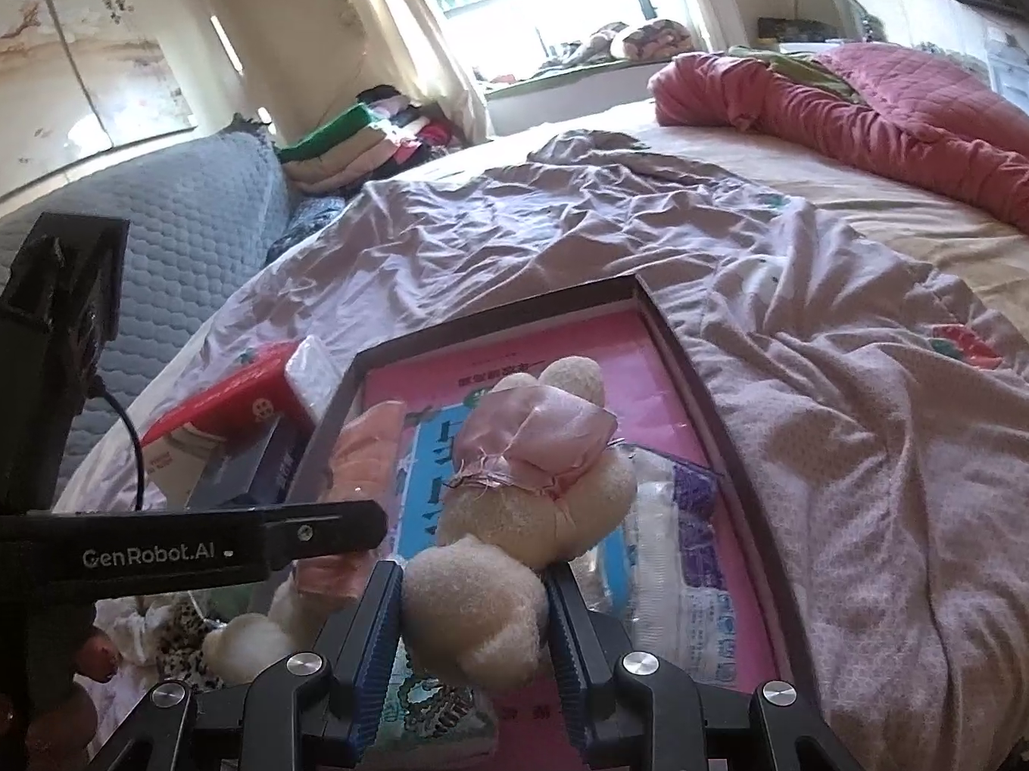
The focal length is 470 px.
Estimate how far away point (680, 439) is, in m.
0.22
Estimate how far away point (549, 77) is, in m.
2.13
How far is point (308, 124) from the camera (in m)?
2.15
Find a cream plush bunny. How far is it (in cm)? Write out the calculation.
Pixel: (537, 490)
Endpoints: (449, 487), (582, 553)
Span in pixels = √((582 − 449)² + (553 − 487)²) = 148 px
Real span ≈ 4.0 cm
Depth = focal length × real span / span in pixels = 470 × 4.0 / 148 = 12.7 cm
